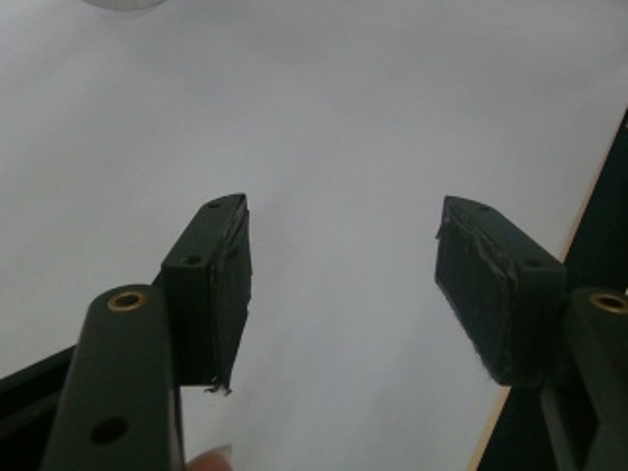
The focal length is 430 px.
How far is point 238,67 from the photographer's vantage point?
22.9cm

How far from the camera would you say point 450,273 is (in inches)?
4.22

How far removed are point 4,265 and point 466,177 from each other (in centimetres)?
21.6

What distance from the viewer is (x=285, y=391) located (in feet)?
0.550

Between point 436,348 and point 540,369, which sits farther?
point 436,348

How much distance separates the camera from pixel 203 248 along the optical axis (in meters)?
0.084

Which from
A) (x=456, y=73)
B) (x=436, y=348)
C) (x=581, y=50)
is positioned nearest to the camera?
(x=436, y=348)

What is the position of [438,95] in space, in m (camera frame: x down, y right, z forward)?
(-0.082, 0.073, 0.248)

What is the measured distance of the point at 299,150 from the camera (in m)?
0.215

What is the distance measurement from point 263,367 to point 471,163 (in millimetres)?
154

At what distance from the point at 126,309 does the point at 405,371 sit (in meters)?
0.135

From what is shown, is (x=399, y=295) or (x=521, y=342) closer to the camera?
(x=521, y=342)

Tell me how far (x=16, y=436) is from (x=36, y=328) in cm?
11.3

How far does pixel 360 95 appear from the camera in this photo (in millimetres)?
237

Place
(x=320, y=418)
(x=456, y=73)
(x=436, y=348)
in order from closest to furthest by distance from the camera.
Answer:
(x=320, y=418) → (x=436, y=348) → (x=456, y=73)

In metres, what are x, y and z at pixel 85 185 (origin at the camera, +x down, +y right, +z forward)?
(-0.022, -0.100, 0.186)

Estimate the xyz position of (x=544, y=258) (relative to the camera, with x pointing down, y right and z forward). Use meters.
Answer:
(0.004, 0.044, 0.081)

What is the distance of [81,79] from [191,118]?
0.184 ft

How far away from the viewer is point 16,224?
174mm

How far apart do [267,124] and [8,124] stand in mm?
117

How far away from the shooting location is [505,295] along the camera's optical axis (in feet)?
0.263

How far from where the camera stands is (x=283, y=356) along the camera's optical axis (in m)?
0.173

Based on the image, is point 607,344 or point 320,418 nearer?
point 607,344
